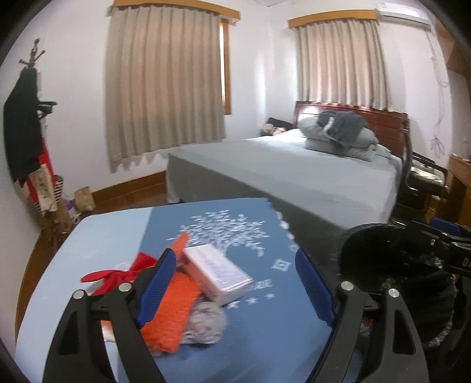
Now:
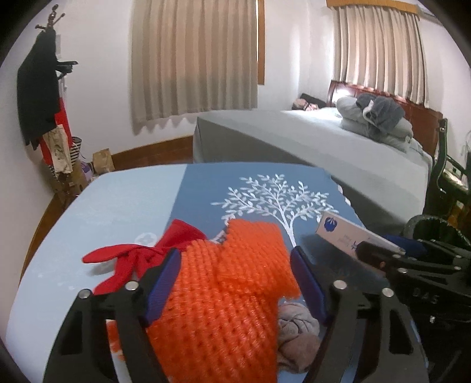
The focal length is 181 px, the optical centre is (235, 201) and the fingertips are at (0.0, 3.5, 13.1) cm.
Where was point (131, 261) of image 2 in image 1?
[112, 280]
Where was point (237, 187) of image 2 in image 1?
[188, 225]
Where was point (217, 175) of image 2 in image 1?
[173, 215]
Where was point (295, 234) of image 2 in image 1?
[228, 257]
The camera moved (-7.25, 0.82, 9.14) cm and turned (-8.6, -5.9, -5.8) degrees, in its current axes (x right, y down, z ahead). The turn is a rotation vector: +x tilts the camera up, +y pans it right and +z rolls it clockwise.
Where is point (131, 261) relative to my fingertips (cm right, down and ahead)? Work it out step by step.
Match in image 1: (112, 280)
Lens distortion: too large to triangulate
Depth by eye ≈ 15.5 cm
Right of the camera ≈ -10.6 cm
Down from the camera ≈ 6.1 cm
Offset = (right, down, depth) − fingertips = (-10.6, 6.1, 15.5) − (0.0, 3.5, 13.1) = (-10.6, 2.6, 2.4) cm
Between the fingers? no
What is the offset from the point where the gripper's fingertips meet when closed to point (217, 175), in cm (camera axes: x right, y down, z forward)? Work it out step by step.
Match in image 1: (173, 215)
Lens distortion: too large to triangulate
Depth by eye ≈ 36.7 cm
Right of the camera = (x − centre x) × depth / focal length = (217 − 235) × 36.7 / 181 = -3.6 cm
Down from the camera = (y − centre y) × depth / focal length = (175 − 201) × 36.7 / 181 = -5.3 cm
Offset = (right, down, depth) − fingertips = (-3.6, -5.3, 36.7) − (0.0, 3.5, 13.1) = (-3.6, -8.8, 23.6) cm
Between the fingers? no
